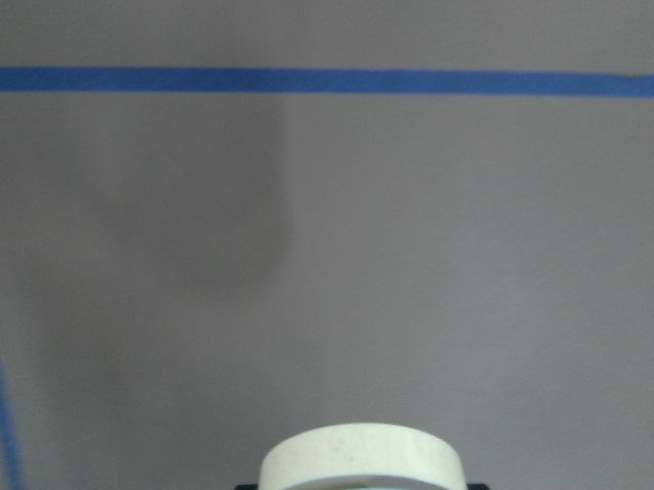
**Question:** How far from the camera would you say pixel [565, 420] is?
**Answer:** Depth: 28.2 centimetres.

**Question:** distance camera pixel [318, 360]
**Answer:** The camera is 25.9 centimetres from pixel [318, 360].

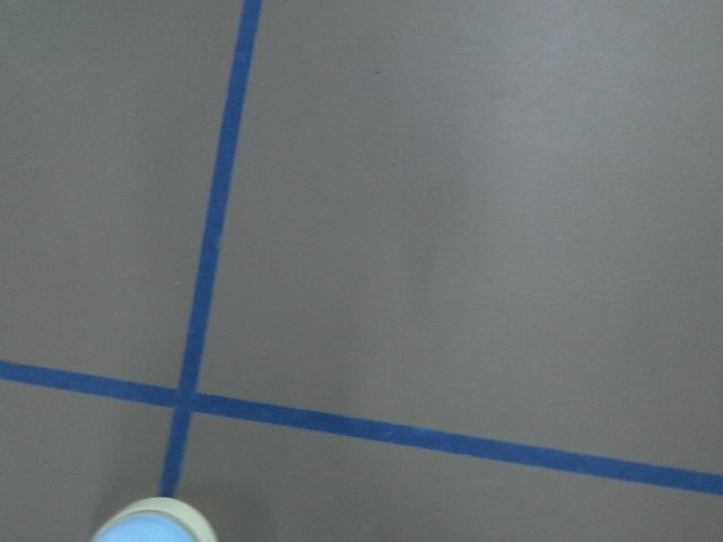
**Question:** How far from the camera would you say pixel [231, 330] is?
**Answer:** Depth: 27.5 centimetres.

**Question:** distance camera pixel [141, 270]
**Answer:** The camera is 27.9 centimetres from pixel [141, 270].

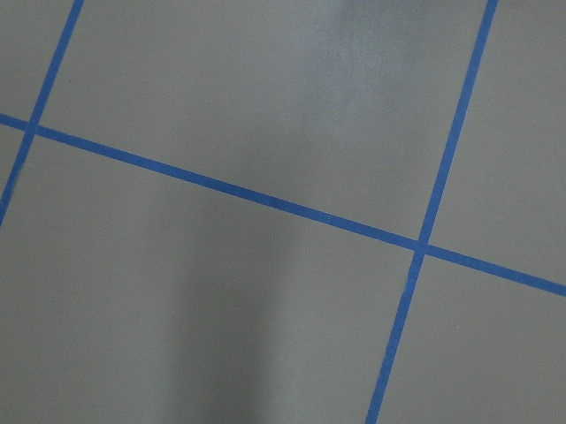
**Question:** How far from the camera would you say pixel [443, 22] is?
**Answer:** Depth: 41.0 centimetres.

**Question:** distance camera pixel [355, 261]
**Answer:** The camera is 39.4 centimetres from pixel [355, 261].

